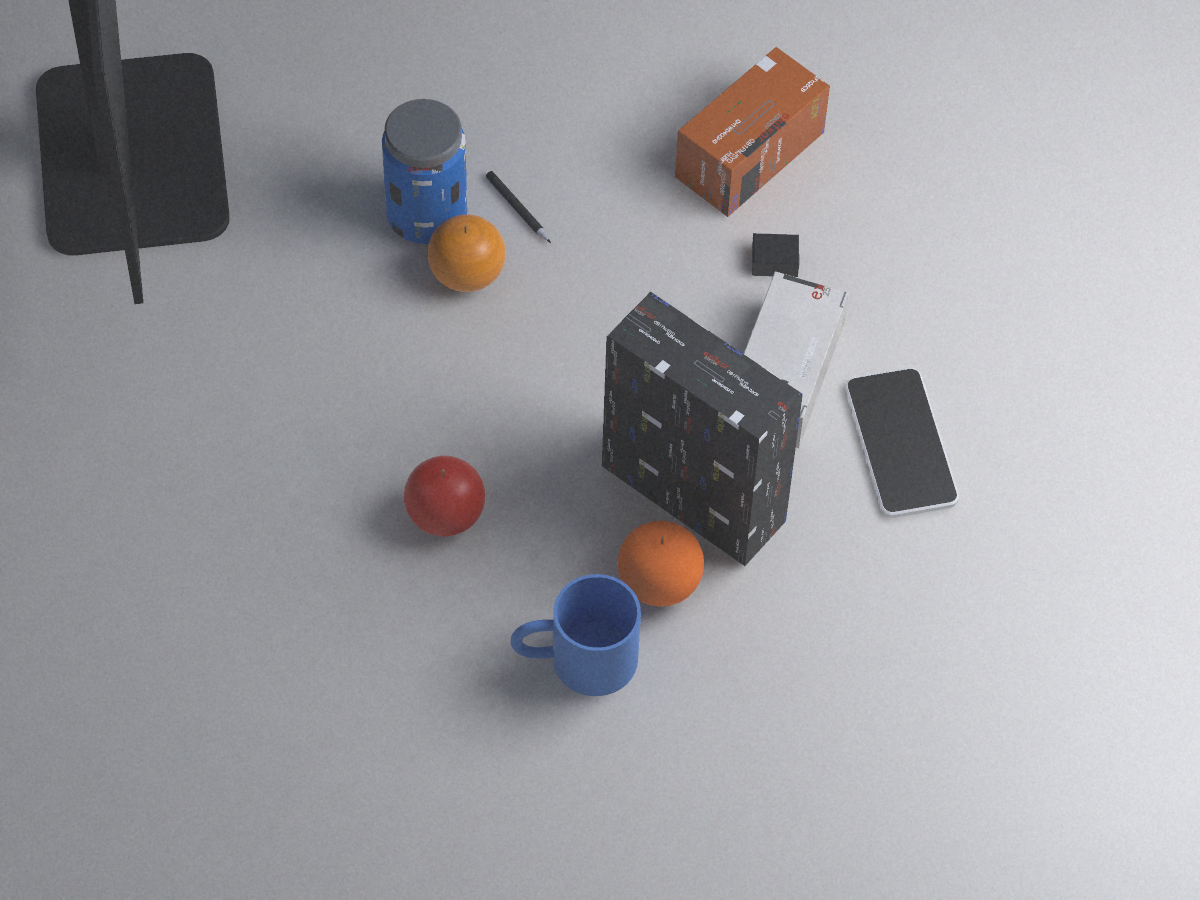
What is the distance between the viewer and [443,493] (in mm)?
2848

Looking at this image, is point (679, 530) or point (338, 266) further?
point (338, 266)

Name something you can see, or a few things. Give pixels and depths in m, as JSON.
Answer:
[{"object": "pen", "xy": [516, 205], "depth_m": 3.080}, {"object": "block", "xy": [775, 254], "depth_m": 3.038}]

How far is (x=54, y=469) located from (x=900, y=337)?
77.7 centimetres

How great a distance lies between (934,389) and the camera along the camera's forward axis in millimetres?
2990

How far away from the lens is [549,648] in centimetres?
281.4

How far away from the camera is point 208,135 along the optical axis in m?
3.114

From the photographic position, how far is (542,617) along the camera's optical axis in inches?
112.51

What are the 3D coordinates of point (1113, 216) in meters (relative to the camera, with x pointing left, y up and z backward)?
(-0.484, 0.220, -3.096)

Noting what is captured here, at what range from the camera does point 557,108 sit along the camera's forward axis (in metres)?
3.151

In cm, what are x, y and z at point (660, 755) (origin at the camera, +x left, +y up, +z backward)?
(-5.1, -25.9, -279.0)

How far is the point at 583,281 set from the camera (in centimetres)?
304.5

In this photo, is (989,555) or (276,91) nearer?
(989,555)

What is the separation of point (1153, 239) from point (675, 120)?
18.36 inches

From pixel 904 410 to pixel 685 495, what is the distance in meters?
0.236

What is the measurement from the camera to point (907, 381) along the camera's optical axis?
2.984m

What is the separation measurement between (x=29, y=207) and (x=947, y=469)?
89.1 cm

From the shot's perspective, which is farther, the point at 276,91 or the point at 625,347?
the point at 276,91
